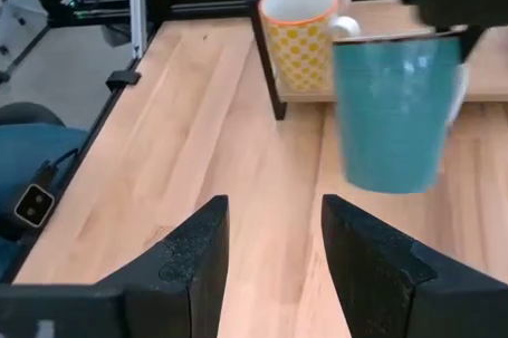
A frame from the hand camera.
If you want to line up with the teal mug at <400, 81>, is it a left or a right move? right
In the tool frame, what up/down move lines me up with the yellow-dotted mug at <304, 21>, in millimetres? 44 millimetres up
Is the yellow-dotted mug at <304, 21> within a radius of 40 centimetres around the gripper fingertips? yes
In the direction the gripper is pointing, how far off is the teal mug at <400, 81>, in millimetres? 159 millimetres
